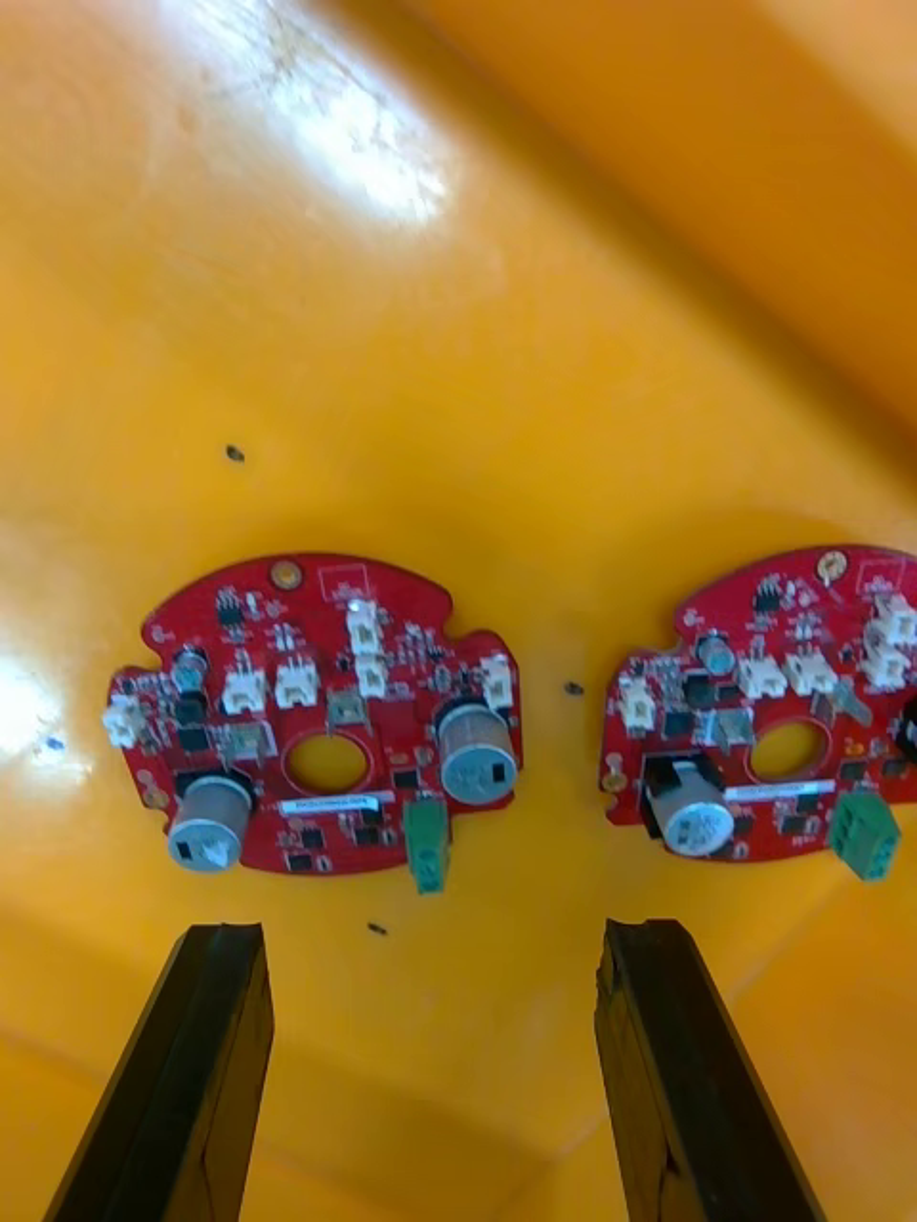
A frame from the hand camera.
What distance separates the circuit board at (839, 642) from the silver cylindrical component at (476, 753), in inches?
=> Approx. 3 inches
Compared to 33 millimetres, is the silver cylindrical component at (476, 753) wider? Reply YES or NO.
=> NO
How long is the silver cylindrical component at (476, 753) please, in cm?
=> Approx. 2 centimetres
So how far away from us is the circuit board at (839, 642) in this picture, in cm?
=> Approx. 16 centimetres
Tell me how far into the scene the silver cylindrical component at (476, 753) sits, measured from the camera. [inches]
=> Approx. 6 inches
